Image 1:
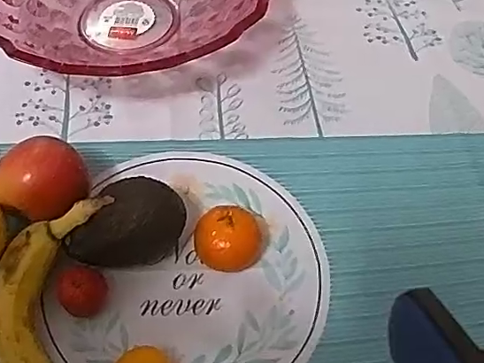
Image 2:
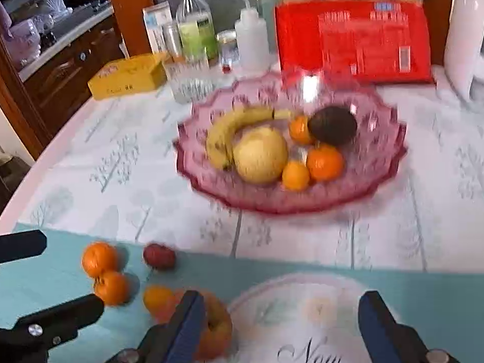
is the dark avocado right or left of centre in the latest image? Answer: Right.
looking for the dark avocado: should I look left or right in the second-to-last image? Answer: Left.
